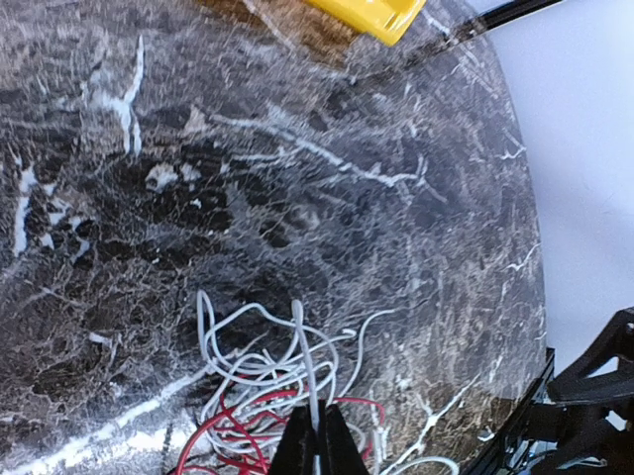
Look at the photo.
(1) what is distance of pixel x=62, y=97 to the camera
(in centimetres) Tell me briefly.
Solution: Seen from the camera, pixel x=62, y=97 lies at a depth of 12.4 centimetres.
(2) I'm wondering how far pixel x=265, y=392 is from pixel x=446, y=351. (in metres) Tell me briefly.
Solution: The actual distance between pixel x=446, y=351 and pixel x=265, y=392 is close to 0.189 metres.
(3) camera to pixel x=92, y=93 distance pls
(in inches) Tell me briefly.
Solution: The range from the camera to pixel x=92, y=93 is 5.3 inches.
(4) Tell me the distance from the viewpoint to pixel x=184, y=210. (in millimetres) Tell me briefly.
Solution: Pixel x=184, y=210 has a depth from the camera of 160 millimetres.
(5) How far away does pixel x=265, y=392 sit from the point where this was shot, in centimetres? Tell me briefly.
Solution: The depth of pixel x=265, y=392 is 17.1 centimetres.
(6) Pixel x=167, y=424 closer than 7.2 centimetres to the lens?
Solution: no
